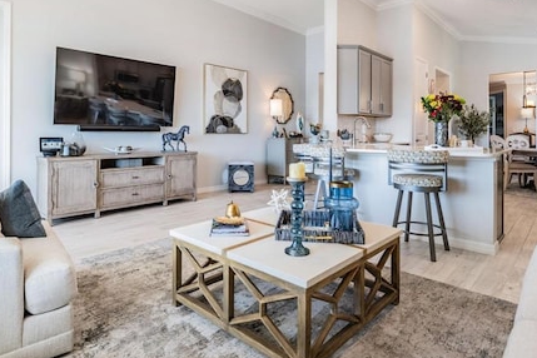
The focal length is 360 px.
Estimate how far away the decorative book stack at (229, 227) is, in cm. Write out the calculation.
Edges: (210, 226), (248, 227)
Actual span ≈ 21.1 cm
Span in pixels = √((248 − 210)² + (227 − 226)²) = 38 px
Distance = focal length × actual span ÷ span in pixels = 360 × 21.1 ÷ 38 = 199.9 cm
